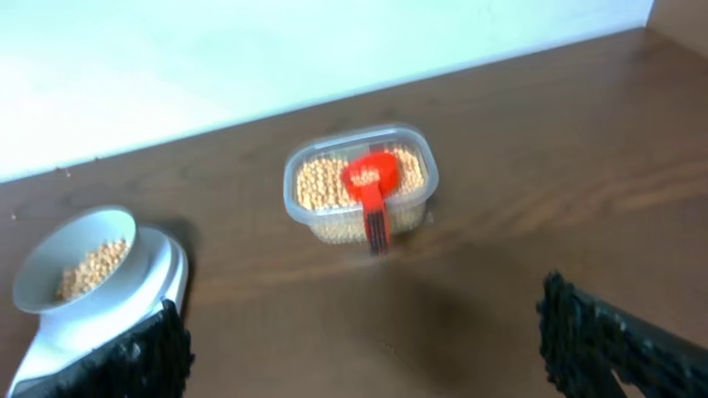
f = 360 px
[request] Shift needed to aim at the white scale at pixel (70, 336), excluding any forward motion?
[reply] Left 0.278 meters and down 0.200 meters.
[request] the orange scoop at pixel (370, 177) less than 0.6 meters from the end effector fingertips
[reply] Yes.
[request] Compute the lateral displacement of the bowl at pixel (104, 224) from the center of the fingertips.
[reply] Left 0.277 meters.
